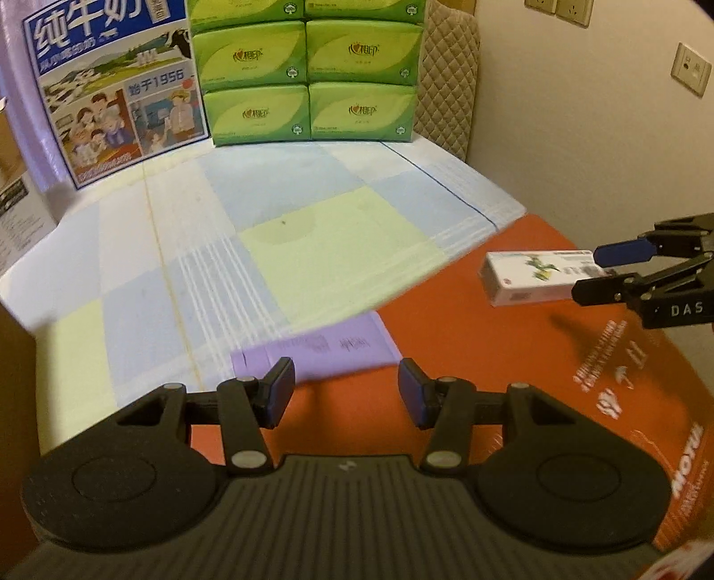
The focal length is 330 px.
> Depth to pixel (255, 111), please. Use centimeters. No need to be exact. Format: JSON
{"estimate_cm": 36}
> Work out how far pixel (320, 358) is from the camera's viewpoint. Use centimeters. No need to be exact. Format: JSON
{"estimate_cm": 21}
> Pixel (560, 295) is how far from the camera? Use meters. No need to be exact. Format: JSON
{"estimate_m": 0.25}
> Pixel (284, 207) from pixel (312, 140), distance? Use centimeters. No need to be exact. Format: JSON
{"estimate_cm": 14}
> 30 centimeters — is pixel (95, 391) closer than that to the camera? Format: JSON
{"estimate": true}
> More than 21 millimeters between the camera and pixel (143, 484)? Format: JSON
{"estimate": true}
